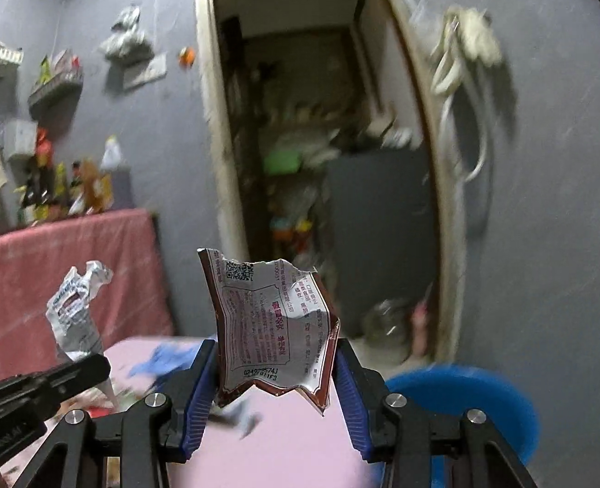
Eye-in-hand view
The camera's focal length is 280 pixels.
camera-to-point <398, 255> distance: 123.8 cm
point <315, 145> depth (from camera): 201.5 cm
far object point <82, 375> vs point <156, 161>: point <156, 161>
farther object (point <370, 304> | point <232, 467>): point <370, 304>
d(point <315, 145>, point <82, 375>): 208.2 cm
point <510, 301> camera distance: 67.7 cm
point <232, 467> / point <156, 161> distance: 87.4 cm
